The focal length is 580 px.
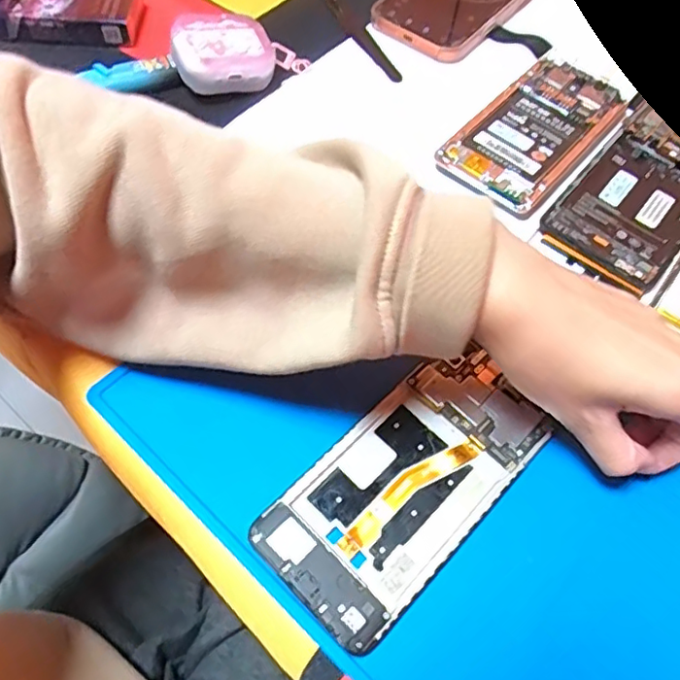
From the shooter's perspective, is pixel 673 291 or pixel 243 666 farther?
pixel 243 666

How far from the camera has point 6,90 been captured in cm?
20.6

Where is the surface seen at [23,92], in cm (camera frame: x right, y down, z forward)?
(-11.4, -8.9, 21.2)

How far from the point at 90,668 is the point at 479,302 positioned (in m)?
0.345

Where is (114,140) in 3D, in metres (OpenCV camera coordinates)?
(-0.079, -0.070, 0.206)

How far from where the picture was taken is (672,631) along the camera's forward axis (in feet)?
0.818

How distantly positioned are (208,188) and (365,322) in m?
0.075

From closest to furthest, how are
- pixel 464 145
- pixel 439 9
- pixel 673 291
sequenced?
pixel 673 291 < pixel 464 145 < pixel 439 9

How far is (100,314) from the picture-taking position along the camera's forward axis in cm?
26.1

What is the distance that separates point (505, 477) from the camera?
0.274 m

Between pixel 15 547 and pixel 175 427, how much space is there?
36.7 centimetres

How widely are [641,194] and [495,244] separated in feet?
0.652

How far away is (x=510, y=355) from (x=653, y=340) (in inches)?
2.40

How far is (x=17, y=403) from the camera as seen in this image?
1.171 meters

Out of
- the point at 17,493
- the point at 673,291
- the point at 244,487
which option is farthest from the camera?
the point at 17,493

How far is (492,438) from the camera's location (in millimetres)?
282

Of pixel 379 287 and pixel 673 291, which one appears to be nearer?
pixel 379 287

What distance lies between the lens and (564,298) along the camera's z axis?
231mm

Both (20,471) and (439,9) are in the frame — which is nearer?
(439,9)

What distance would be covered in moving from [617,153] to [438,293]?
241mm

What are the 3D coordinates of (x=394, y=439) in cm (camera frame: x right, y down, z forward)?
(2.7, 4.8, 28.3)

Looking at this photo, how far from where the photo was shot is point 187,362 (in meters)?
0.267

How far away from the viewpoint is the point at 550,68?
41.3cm
